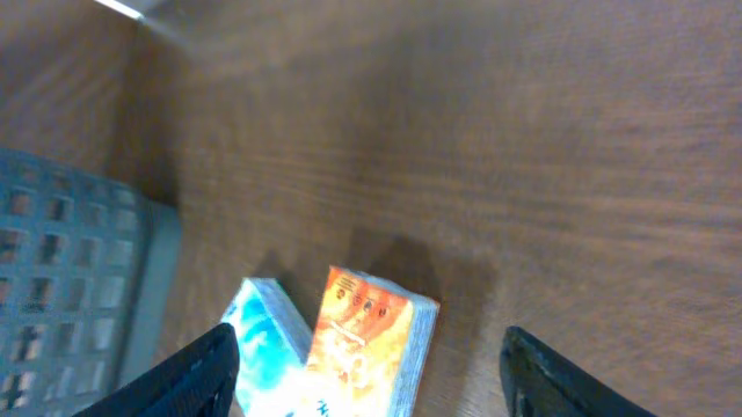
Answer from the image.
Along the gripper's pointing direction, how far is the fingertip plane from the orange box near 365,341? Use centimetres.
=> 4.9 centimetres
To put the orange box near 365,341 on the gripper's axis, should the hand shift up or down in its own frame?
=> down
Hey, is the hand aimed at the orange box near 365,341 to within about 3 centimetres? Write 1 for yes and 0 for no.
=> 0
